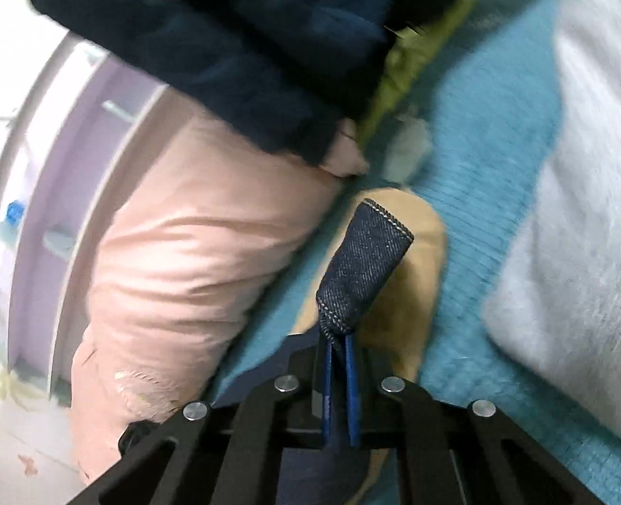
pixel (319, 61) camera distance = 20 centimeters
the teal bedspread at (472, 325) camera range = 17 centimeters
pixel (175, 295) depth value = 33 centimeters
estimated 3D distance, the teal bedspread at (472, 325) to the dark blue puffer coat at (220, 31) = 28 centimeters
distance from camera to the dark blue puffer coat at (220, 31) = 17 centimeters
